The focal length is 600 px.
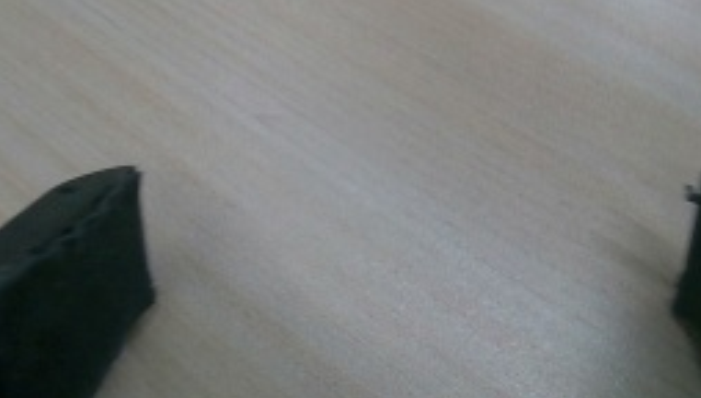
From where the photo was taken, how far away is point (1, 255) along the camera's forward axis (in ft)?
0.204

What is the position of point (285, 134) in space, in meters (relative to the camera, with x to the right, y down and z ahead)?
(-0.012, -0.012, 0.113)

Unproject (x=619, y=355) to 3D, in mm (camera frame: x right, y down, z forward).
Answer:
(43, 25, 97)

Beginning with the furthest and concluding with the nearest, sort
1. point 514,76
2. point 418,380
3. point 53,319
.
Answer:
1. point 514,76
2. point 418,380
3. point 53,319

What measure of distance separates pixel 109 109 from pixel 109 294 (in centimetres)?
5.3

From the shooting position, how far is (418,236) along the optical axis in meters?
0.105

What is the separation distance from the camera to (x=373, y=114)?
0.376 feet

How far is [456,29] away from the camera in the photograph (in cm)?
12.3

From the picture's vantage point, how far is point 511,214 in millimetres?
106

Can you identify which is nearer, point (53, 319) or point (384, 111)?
point (53, 319)

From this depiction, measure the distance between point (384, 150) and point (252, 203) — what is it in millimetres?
26

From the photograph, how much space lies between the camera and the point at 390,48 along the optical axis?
0.121 meters

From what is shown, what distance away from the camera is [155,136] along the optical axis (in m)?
0.113

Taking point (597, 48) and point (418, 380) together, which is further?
point (597, 48)

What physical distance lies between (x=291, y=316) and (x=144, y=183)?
0.120 ft

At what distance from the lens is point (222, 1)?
0.126m

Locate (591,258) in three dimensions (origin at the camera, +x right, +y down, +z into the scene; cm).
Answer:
(4.1, 1.0, 10.3)

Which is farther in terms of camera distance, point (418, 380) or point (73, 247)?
point (418, 380)

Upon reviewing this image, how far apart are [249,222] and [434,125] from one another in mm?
39

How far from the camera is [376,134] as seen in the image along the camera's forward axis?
0.370ft

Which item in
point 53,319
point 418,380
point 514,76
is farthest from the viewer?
point 514,76

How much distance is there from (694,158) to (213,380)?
0.306ft

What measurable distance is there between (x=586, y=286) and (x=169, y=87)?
8.5cm
